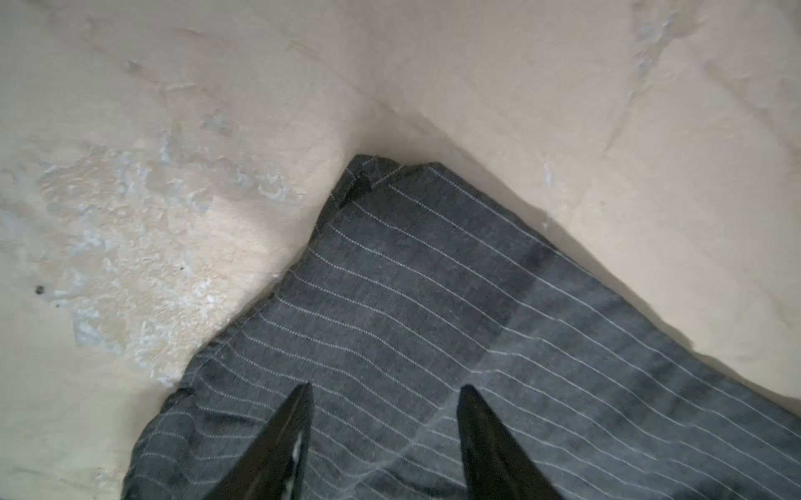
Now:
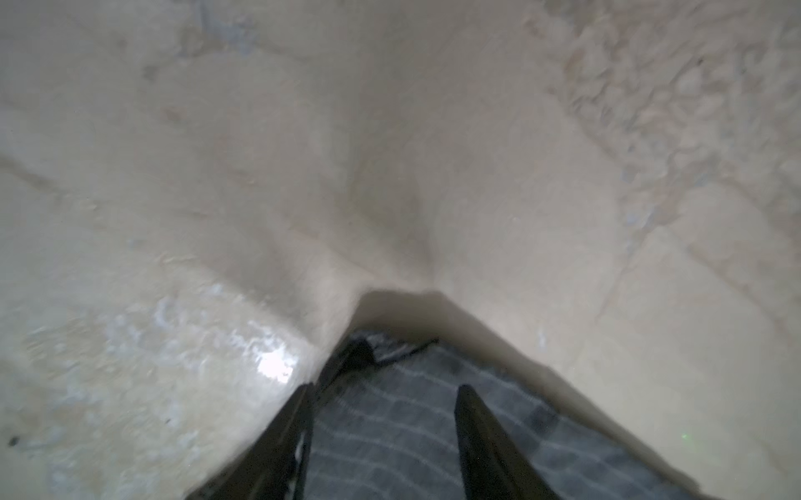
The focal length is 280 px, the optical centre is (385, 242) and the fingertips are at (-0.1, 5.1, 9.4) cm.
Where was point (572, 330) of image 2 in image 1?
[578, 165]
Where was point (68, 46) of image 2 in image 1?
out of view
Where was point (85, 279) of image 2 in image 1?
[89, 111]
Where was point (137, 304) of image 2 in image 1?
[142, 140]
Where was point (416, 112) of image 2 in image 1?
out of view
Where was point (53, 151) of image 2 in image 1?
out of view
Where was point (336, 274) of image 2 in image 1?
[337, 102]
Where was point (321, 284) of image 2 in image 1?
[323, 114]
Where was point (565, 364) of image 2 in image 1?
[570, 205]
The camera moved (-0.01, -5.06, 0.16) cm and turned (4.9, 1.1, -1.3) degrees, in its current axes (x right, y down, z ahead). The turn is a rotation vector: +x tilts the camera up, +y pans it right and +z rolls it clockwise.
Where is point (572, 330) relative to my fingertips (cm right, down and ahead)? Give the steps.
In image 1: (578, 165)
Lens distortion: small, but non-square pixels can throw off triangulation
Estimated depth ≈ 11.3 cm
Right of the camera ≈ 7.6 cm
Down from the camera ≈ 3.3 cm
Offset = (right, down, depth) - fingertips = (7.6, 3.3, 11.3) - (-0.1, 5.1, 9.4) = (7.7, -1.8, 1.9) cm
Between the fingers? no
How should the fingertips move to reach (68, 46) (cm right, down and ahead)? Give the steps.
In image 1: out of view, so can't triangulate
Estimated depth ≈ 8.4 cm
Right of the camera ≈ -9.6 cm
Down from the camera ≈ -5.5 cm
Offset = (right, down, depth) - fingertips = (-9.6, -5.5, 8.4) - (-0.1, 5.1, 9.4) = (-9.5, -10.6, -1.0) cm
Between the fingers? no
